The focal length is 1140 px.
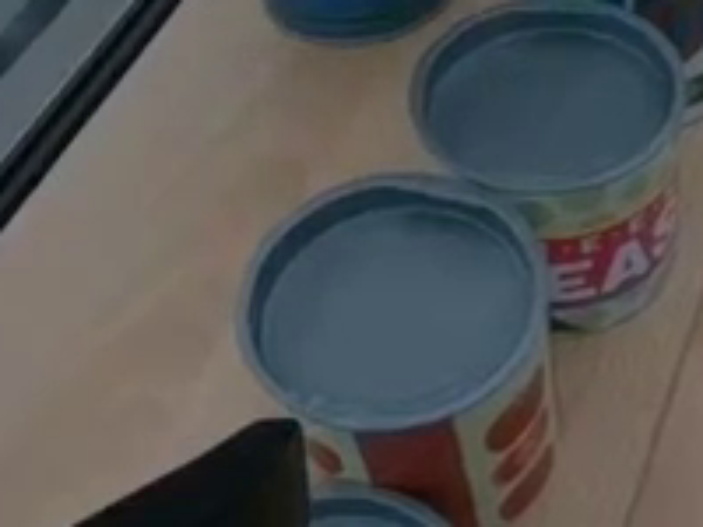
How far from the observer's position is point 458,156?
255mm

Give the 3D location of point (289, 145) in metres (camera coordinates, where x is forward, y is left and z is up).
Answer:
(0.341, 0.017, 0.034)

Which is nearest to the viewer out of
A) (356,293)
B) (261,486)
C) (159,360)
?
(261,486)

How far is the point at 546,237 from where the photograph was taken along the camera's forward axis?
0.816 feet

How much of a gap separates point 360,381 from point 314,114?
0.460 feet

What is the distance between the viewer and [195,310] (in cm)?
30.9

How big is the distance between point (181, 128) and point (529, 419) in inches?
6.55

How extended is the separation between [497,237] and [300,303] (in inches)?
1.69

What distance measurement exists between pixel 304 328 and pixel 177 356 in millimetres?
75

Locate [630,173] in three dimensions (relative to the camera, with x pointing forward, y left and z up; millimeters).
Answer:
(237, -60, 19)

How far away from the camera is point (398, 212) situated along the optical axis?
0.816ft

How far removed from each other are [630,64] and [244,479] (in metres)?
0.20

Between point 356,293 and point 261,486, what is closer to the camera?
point 261,486

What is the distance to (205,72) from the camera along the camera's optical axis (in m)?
0.37

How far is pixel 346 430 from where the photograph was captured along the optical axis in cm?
21.4

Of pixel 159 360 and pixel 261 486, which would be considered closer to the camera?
pixel 261 486

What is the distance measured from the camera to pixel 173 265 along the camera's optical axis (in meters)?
0.32

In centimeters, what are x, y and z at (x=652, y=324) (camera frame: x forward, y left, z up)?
(28.1, -7.6, -1.6)

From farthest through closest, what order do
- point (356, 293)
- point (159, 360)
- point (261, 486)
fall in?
point (159, 360), point (356, 293), point (261, 486)

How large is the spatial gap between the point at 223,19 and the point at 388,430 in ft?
0.69

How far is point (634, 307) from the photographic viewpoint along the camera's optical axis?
0.913 feet

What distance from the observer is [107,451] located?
0.29m

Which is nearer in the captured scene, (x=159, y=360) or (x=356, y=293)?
(x=356, y=293)
